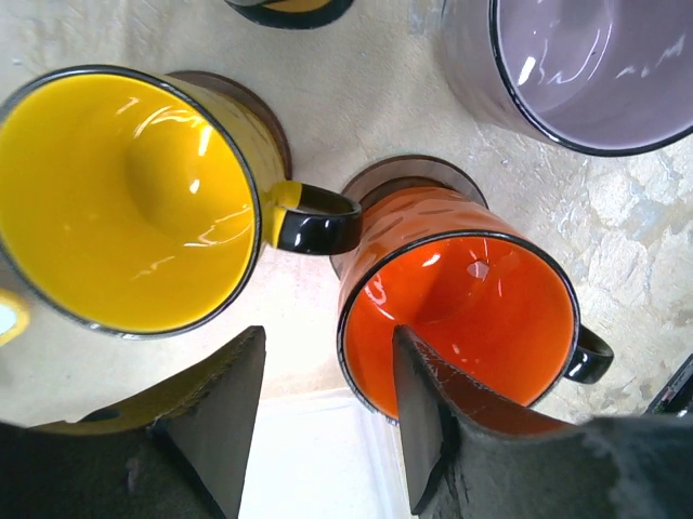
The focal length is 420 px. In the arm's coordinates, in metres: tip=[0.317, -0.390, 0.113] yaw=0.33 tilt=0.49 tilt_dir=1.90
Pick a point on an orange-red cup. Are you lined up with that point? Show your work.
Orange-red cup: pixel (439, 267)
Spot straight below the gripper: (328, 329)
Error right in the image ≈ 0.056 m
Error up in the image ≈ -0.006 m (as if seen from straight overhead; perspective puts the point's pixel above the landing spot)
Image right, in the arm's axes = (cos(yaw), sin(yaw)) = (cos(0.33), sin(0.33)) = (0.946, 0.324)
Image up, in the arm's axes = (-sin(yaw), cos(yaw)) = (-0.324, 0.946)
Move = error right × image right + error up × image up = 0.056 × (0.946, 0.324) + (-0.006) × (-0.324, 0.946) = (0.055, 0.012) m
Target = tip + move = (0.317, -0.390) + (0.055, 0.012) = (0.372, -0.378) m
Distance to move = √(0.055² + 0.012²) = 0.056 m
Lined up (within 0.02 m)? 0.056 ≥ 0.02, so no
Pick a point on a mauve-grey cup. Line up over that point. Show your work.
Mauve-grey cup: pixel (588, 76)
Spot straight below the gripper: (328, 329)
Error right in the image ≈ 0.120 m
Error up in the image ≈ 0.092 m
Image right, in the arm's axes = (cos(yaw), sin(yaw)) = (cos(0.33), sin(0.33)) = (0.946, 0.324)
Image up, in the arm's axes = (-sin(yaw), cos(yaw)) = (-0.324, 0.946)
Move = error right × image right + error up × image up = 0.120 × (0.946, 0.324) + 0.092 × (-0.324, 0.946) = (0.084, 0.126) m
Target = tip + move = (0.317, -0.390) + (0.084, 0.126) = (0.401, -0.264) m
Distance to move = √(0.084² + 0.126²) = 0.151 m
Lined up before the move (within 0.02 m)? 0.151 ≥ 0.02, so no
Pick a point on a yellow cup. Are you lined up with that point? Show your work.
Yellow cup: pixel (145, 188)
Spot straight below the gripper: (328, 329)
Error right in the image ≈ -0.093 m
Error up in the image ≈ 0.038 m
Image right, in the arm's axes = (cos(yaw), sin(yaw)) = (cos(0.33), sin(0.33)) = (0.946, 0.324)
Image up, in the arm's axes = (-sin(yaw), cos(yaw)) = (-0.324, 0.946)
Move = error right × image right + error up × image up = -0.093 × (0.946, 0.324) + 0.038 × (-0.324, 0.946) = (-0.100, 0.006) m
Target = tip + move = (0.317, -0.390) + (-0.100, 0.006) = (0.217, -0.384) m
Distance to move = √((-0.100)² + 0.006²) = 0.100 m
Lined up (within 0.02 m)? 0.100 ≥ 0.02, so no
